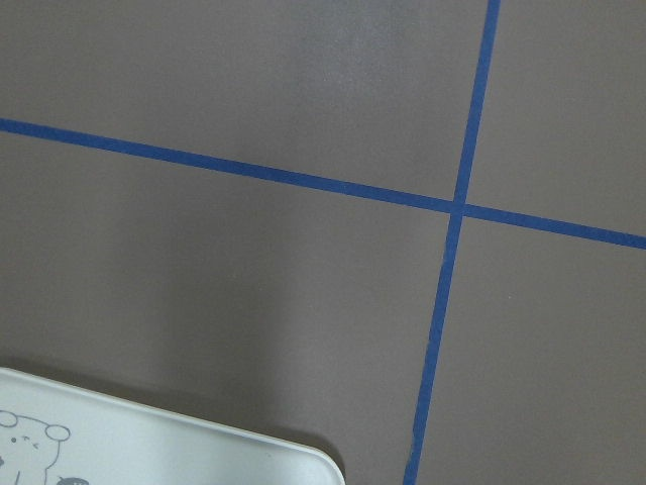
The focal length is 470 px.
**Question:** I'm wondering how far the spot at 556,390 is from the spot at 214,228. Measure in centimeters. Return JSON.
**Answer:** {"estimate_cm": 30.2}

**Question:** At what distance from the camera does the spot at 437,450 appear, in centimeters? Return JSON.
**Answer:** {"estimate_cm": 37.0}

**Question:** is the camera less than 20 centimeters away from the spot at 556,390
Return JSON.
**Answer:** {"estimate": false}

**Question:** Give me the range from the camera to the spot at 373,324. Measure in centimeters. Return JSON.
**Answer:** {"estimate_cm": 37.0}

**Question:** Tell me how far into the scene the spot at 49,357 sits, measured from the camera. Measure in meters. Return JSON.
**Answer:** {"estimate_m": 0.363}

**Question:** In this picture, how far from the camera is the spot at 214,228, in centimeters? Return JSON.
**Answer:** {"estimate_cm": 36.7}

